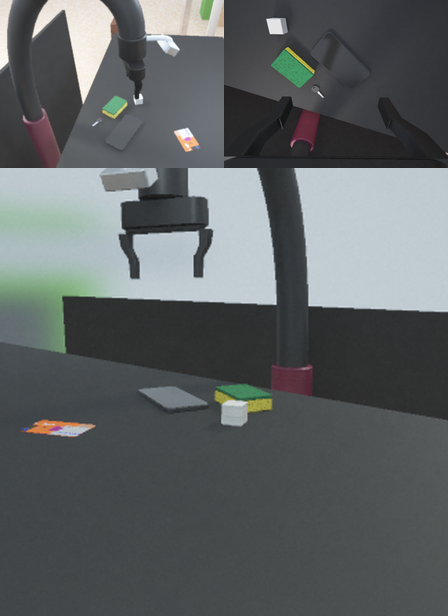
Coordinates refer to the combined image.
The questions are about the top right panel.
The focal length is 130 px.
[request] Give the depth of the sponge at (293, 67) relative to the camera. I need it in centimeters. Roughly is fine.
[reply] around 32 cm
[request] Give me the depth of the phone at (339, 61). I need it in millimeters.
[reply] around 322 mm
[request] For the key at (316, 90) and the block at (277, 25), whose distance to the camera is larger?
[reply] the key
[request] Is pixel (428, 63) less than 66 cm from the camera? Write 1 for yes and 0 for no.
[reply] 1
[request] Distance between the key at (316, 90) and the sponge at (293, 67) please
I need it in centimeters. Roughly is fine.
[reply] around 10 cm
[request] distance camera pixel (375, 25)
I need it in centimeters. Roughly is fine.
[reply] around 29 cm
